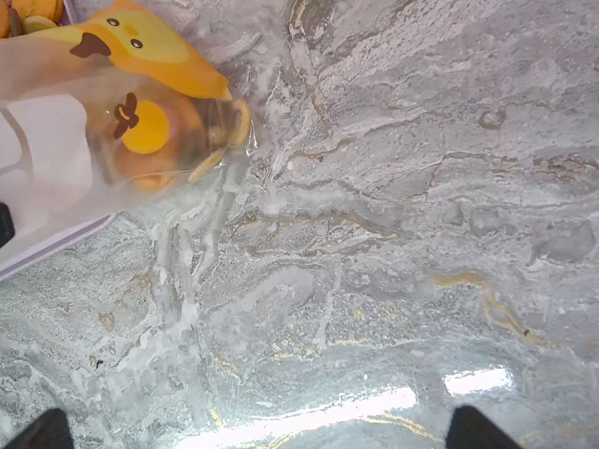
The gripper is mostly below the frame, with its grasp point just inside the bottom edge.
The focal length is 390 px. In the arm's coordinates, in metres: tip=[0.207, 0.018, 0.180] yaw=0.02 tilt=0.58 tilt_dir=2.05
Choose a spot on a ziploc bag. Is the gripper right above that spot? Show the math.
Ziploc bag: at (34, 134)
Where the gripper would land: (328, 305)
Gap right in the image ≈ -0.110 m
Gap up in the image ≈ 0.083 m
Image right, in the arm's axes = (cos(yaw), sin(yaw)) = (cos(0.02), sin(0.02)) = (1.000, 0.020)
Image up, in the arm's axes = (-sin(yaw), cos(yaw)) = (-0.020, 1.000)
Move = gap right * image right + gap up * image up = -0.110 * (1.000, 0.020) + 0.083 * (-0.020, 1.000) = (-0.112, 0.081) m
New position = tip + move = (0.207, 0.018) + (-0.112, 0.081) = (0.095, 0.099) m
Length of the move = sqrt((-0.112)^2 + 0.081^2) = 0.138 m
Lined up (within 0.02 m)? 0.138 >= 0.02, so no
